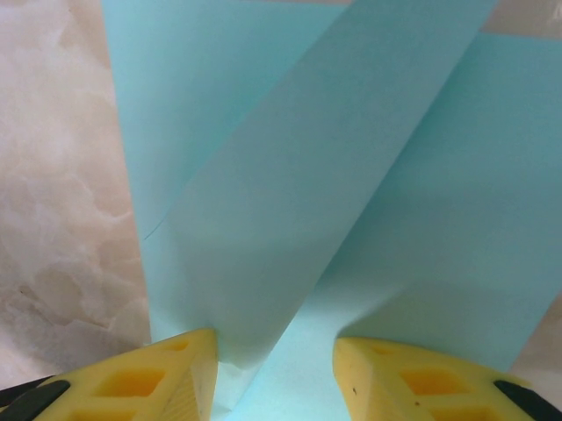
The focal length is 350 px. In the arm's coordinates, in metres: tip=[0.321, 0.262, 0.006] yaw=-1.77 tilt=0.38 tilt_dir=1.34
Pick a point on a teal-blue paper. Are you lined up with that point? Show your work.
Teal-blue paper: pixel (448, 267)
Where the gripper would land: (285, 340)
Offset right in the image ≈ 0.035 m
Offset up in the image ≈ 0.032 m
Image right, in the arm's axes = (cos(yaw), sin(yaw)) = (cos(-1.77), sin(-1.77)) = (-0.198, -0.980)
Image up, in the arm's axes = (-sin(yaw), cos(yaw)) = (0.980, -0.198)
Move = offset right × image right + offset up × image up = 0.035 × (-0.198, -0.980) + 0.032 × (0.980, -0.198) = (0.024, -0.041) m
New position = tip + move = (0.321, 0.262) + (0.024, -0.041) = (0.345, 0.221) m
Distance to move = √(0.024² + (-0.041)²) = 0.048 m
Lined up (within 0.02 m)? 0.048 ≥ 0.02, so no
